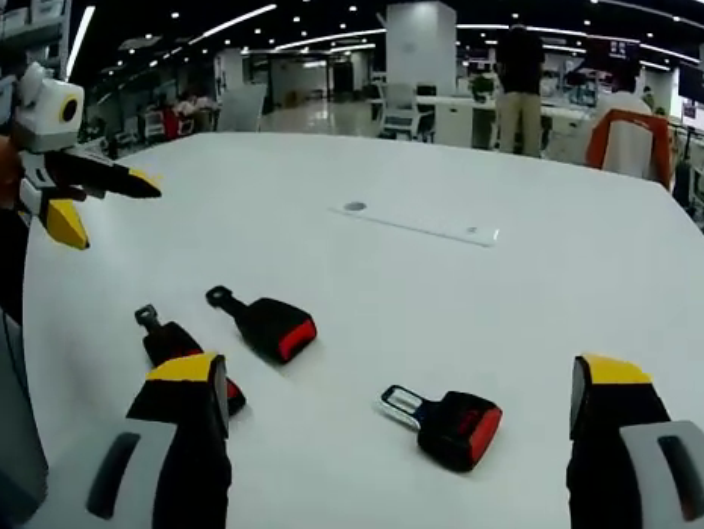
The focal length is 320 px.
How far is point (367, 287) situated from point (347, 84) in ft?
19.150

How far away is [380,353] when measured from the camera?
0.964ft

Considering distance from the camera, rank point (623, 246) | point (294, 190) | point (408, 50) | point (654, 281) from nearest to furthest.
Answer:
point (654, 281), point (623, 246), point (294, 190), point (408, 50)

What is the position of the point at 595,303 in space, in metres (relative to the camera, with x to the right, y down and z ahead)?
(0.294, 0.060, 0.307)

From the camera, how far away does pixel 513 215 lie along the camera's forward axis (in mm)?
537

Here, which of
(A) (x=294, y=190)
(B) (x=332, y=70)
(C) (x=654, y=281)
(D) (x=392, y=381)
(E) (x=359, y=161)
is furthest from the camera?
(B) (x=332, y=70)

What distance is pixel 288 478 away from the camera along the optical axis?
19.0 cm

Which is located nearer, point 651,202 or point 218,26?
point 651,202

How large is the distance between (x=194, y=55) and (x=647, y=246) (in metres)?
7.337

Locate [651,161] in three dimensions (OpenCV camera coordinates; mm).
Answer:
(1883, -578, 1270)

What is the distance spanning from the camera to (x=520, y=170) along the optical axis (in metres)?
0.800

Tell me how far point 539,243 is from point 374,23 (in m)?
6.228

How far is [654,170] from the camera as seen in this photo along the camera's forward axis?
127.9cm

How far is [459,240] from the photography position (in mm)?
471

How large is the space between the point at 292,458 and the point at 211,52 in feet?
23.680

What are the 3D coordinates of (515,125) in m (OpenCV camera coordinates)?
(1.374, -1.153, 2.259)

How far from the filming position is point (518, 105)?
2160 mm

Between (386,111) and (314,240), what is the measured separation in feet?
9.046

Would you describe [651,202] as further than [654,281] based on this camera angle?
Yes

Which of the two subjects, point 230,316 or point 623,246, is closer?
point 230,316

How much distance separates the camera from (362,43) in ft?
16.407

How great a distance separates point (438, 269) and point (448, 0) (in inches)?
239.04

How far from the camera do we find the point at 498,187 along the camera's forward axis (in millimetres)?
677
